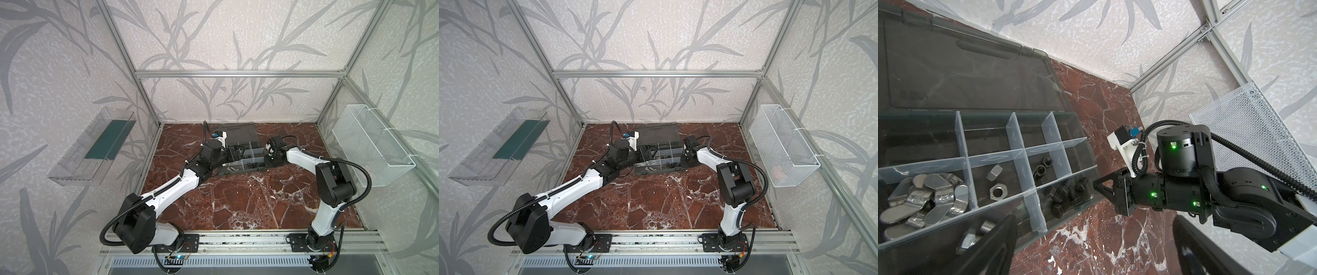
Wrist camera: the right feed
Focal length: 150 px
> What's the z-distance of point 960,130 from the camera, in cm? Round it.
22 centimetres
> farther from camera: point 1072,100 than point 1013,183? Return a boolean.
true
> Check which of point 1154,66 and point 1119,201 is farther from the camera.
point 1154,66
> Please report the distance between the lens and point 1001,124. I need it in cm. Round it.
29 centimetres
